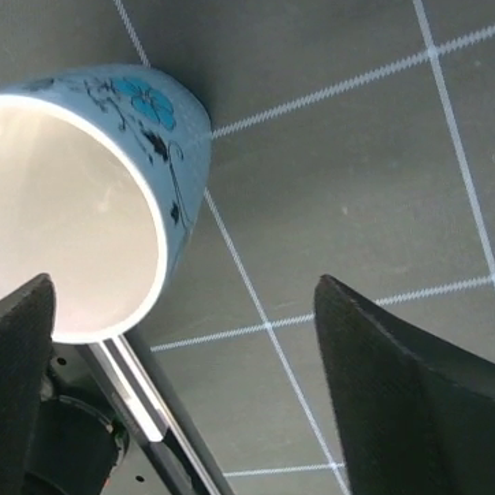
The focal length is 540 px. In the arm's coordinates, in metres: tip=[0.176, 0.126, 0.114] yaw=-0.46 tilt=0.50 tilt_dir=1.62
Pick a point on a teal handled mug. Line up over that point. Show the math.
Teal handled mug: pixel (67, 175)
Going straight down, the gripper lands at: (245, 166)
Error right in the image ≈ -0.068 m
Error up in the image ≈ 0.003 m
Image right, in the arm's axes = (cos(yaw), sin(yaw)) = (cos(-0.46), sin(-0.46)) = (0.896, -0.444)
Image up, in the arm's axes = (-sin(yaw), cos(yaw)) = (0.444, 0.896)
Move = error right × image right + error up × image up = -0.068 × (0.896, -0.444) + 0.003 × (0.444, 0.896) = (-0.060, 0.033) m
Target = tip + move = (0.176, 0.126) + (-0.060, 0.033) = (0.116, 0.159) m
Length of the move = √((-0.060)² + 0.033²) = 0.068 m
Lined up before moving (within 0.02 m)? 0.068 ≥ 0.02, so no
